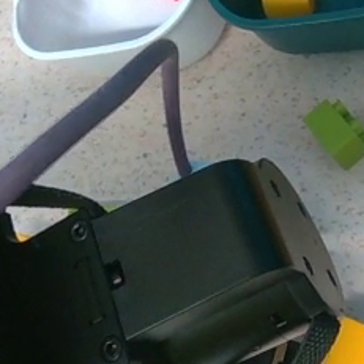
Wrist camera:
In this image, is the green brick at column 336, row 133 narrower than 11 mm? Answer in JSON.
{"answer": false}
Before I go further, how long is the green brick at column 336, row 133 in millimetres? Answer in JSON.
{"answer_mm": 43}
